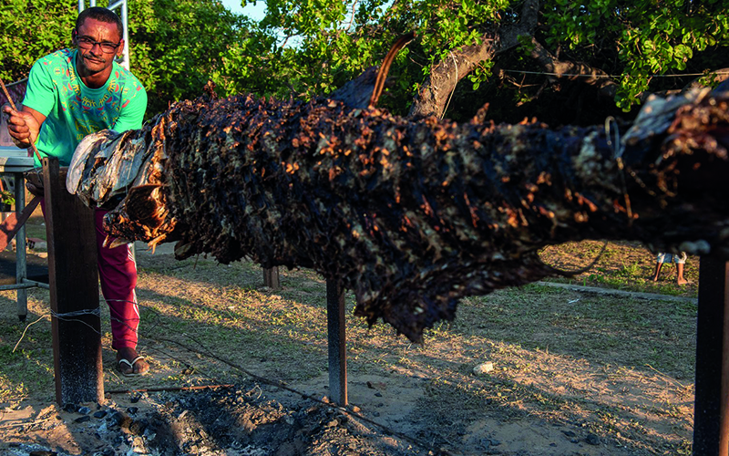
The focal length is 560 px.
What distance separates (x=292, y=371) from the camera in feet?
15.4

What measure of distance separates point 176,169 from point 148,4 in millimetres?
12264

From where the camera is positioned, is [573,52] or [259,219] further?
[573,52]

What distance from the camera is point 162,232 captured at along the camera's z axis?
240cm

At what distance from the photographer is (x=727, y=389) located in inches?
84.0

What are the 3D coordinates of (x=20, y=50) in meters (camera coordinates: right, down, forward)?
(-6.90, -3.56, 11.26)

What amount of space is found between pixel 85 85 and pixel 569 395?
4.16 m

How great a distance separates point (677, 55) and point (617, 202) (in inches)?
231

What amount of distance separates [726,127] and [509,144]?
0.43m

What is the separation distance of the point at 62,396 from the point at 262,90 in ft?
15.6

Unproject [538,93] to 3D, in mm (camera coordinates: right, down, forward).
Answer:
(2539, -1966, 8203)

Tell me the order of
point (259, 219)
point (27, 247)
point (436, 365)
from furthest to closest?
1. point (27, 247)
2. point (436, 365)
3. point (259, 219)

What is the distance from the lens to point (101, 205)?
2.56 meters

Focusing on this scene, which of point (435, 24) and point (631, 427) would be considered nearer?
point (631, 427)

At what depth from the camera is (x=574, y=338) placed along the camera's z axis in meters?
5.41

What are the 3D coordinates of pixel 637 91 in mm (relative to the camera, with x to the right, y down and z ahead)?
(3104, -1549, 6379)

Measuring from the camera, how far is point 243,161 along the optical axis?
75.2 inches

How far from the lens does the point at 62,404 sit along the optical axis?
12.4ft

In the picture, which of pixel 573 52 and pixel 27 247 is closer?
pixel 573 52

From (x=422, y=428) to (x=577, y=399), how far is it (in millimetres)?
1225

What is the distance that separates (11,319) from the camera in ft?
20.7

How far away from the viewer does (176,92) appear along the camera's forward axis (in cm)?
1208

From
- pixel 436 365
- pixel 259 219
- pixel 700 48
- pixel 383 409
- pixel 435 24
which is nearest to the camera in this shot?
pixel 259 219
